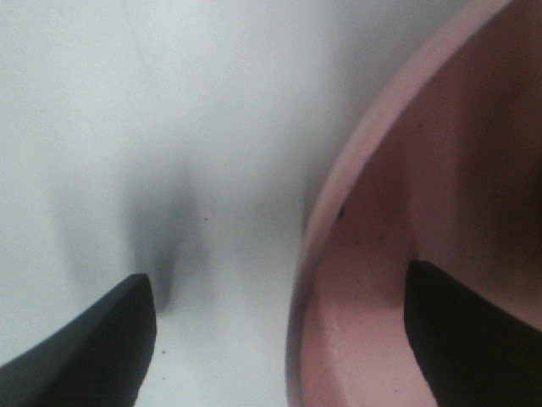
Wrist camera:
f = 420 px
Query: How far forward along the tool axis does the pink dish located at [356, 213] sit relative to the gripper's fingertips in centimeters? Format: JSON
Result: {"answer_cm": 0.5}
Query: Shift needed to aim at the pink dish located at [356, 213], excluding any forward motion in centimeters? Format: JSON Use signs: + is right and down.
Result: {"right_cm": 2.3, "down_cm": -2.4}
